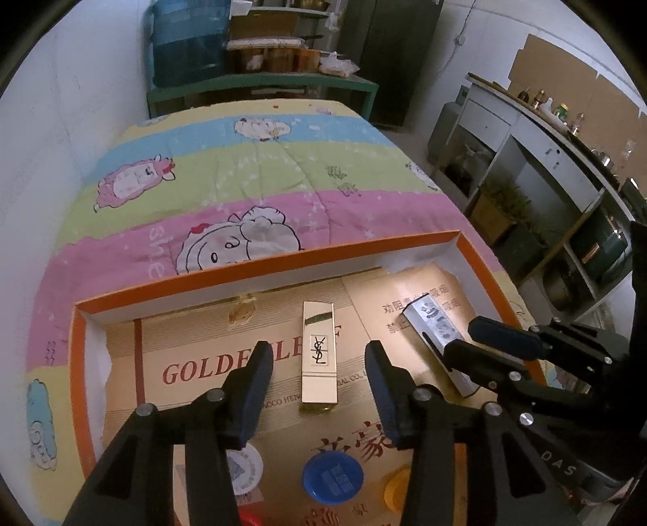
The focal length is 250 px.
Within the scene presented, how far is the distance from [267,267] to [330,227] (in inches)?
3.36

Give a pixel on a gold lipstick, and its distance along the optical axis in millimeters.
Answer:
(318, 355), 124 millimeters

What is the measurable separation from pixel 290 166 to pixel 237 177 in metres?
0.062

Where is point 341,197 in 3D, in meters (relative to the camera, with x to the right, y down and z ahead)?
(0.021, -0.084, 0.237)

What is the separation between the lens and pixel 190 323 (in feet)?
0.457

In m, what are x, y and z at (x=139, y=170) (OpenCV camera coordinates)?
(-0.231, -0.143, 0.231)

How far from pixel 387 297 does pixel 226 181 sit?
191mm

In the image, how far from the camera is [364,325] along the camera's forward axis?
159 mm

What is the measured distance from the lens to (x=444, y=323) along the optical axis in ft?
0.507

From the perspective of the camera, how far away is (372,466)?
4.20 inches

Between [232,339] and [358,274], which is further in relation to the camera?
[358,274]

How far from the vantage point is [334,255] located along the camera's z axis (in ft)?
0.517

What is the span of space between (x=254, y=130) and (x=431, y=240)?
0.295 m

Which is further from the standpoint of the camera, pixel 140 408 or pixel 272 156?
pixel 272 156

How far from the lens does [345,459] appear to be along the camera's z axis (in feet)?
0.321

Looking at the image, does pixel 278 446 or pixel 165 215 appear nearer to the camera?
pixel 278 446

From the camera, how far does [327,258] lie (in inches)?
6.19

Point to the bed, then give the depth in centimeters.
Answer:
(225, 169), 24.1 centimeters

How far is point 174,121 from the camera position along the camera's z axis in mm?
330
